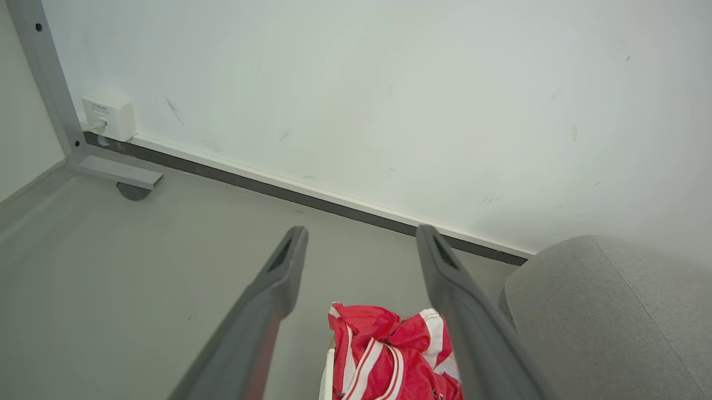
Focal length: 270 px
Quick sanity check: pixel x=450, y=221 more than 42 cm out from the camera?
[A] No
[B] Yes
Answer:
B
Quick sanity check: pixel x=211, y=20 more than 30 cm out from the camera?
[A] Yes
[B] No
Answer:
A
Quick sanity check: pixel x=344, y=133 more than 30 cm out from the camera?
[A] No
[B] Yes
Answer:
B
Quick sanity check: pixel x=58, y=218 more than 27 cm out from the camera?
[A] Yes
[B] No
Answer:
A
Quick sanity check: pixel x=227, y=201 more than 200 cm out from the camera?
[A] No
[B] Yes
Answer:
A
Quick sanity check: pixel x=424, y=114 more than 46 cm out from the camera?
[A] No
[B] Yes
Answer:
B
